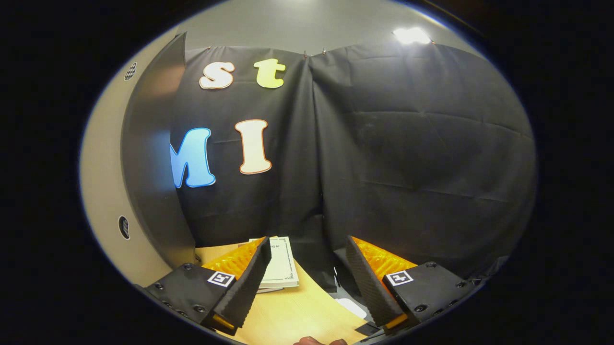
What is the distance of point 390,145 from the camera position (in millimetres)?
569

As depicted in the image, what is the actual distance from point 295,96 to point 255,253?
0.917m

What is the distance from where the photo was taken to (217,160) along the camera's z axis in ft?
2.062

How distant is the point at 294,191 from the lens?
2.705 ft

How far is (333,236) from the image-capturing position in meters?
0.752

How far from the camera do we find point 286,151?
815mm

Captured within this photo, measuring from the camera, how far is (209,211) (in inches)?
24.53

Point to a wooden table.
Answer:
(297, 316)

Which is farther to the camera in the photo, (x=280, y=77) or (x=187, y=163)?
(x=280, y=77)

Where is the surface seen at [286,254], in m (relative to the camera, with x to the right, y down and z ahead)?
(-0.075, 0.314, 0.473)

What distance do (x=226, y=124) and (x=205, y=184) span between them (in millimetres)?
344

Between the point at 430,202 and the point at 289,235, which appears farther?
the point at 289,235

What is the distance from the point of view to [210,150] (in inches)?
23.72

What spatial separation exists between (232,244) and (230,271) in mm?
740

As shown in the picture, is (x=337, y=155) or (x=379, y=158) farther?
(x=337, y=155)

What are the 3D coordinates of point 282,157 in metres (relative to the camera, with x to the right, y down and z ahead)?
(-0.134, -0.112, 0.817)

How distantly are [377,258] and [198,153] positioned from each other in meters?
0.728

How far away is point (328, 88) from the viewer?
0.751m
